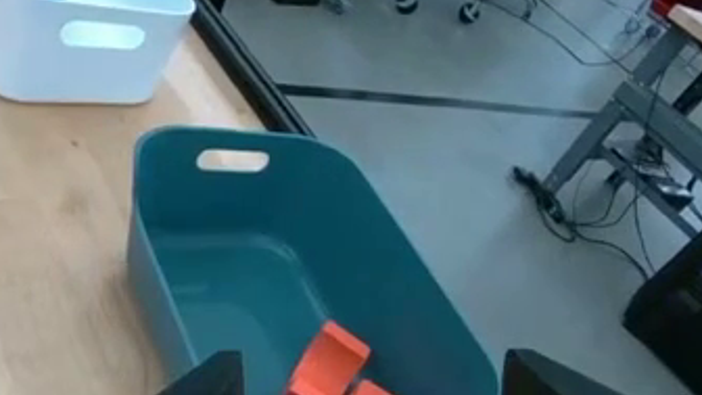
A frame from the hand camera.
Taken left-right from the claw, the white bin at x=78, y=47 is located 15.5 centimetres to the left.
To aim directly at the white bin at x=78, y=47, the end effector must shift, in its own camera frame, up.
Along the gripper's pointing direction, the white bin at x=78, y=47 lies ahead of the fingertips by 35.3 centimetres.
